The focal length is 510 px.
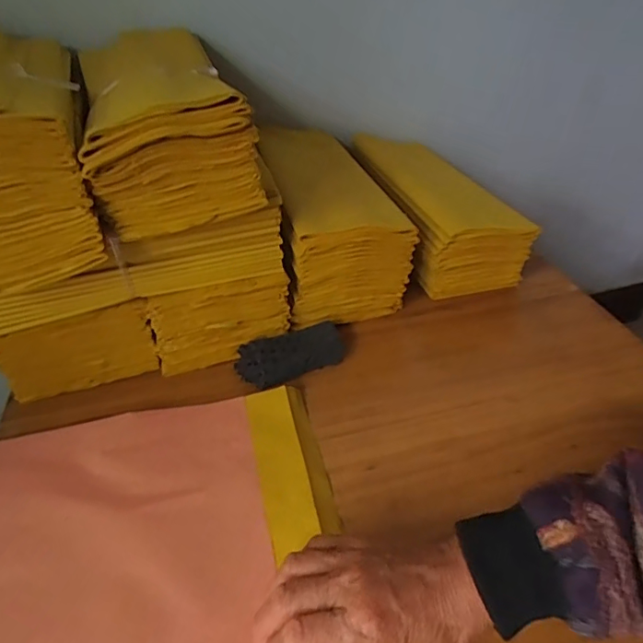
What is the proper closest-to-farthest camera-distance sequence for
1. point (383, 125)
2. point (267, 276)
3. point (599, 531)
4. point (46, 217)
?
point (599, 531)
point (46, 217)
point (267, 276)
point (383, 125)

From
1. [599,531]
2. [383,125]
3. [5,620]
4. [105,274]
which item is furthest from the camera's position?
[383,125]

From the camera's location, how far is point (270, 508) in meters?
0.403

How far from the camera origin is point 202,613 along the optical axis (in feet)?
1.112

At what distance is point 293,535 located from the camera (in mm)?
383

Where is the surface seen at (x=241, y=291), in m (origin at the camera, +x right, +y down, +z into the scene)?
(-0.081, -0.030, 0.522)

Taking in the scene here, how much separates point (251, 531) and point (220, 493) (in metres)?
0.043

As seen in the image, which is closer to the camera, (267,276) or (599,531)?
(599,531)

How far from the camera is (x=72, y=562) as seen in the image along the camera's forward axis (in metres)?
0.369

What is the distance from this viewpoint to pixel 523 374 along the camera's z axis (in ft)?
1.739

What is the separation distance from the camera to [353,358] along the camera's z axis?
55.6 centimetres

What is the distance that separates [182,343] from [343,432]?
0.193 metres

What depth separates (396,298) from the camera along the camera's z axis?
1.961 feet

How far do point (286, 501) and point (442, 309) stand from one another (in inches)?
12.57

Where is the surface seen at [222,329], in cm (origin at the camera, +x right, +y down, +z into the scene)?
(-10.4, 0.8, 53.9)

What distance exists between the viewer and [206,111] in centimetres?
39.9

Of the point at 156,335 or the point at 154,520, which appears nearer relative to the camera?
the point at 154,520

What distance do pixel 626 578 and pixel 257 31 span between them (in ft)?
2.182

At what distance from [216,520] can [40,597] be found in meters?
0.124

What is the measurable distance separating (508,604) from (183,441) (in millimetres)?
285

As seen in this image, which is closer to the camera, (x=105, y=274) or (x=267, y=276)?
(x=105, y=274)

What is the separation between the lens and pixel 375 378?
533 mm

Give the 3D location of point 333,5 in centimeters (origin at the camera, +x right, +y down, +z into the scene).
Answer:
(1.2, -31.6, 51.4)
